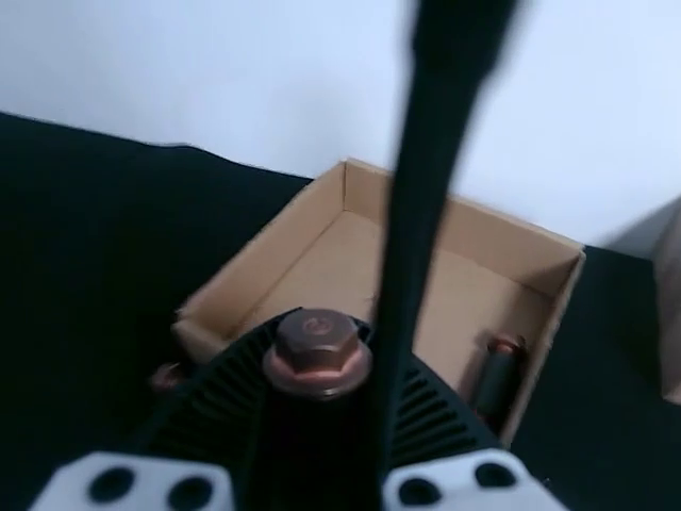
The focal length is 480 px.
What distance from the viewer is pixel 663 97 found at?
0.837 feet

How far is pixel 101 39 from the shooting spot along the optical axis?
34.3cm

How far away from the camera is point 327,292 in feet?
1.001

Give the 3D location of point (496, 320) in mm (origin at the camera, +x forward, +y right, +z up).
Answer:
(287, 95, -43)

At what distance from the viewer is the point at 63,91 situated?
395mm

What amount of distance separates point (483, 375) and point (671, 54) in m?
0.189

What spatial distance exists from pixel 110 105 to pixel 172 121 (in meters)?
0.056

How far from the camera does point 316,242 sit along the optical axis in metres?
0.335

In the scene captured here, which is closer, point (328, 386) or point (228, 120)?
point (328, 386)

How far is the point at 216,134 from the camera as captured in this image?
0.372 meters

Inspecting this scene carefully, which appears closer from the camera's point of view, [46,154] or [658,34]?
[658,34]

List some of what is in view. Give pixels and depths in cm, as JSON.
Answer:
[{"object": "bolt", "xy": [317, 348], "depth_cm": 9.3}, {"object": "cardboard box", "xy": [480, 230], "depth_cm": 30.0}]

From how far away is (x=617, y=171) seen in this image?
0.290m

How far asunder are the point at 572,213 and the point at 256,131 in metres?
0.226

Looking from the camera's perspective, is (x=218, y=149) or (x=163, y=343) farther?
(x=218, y=149)

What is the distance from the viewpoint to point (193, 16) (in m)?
0.309

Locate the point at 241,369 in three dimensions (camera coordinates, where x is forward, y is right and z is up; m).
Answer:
(0.102, -0.020, -0.026)

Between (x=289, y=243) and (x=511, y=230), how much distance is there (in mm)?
135
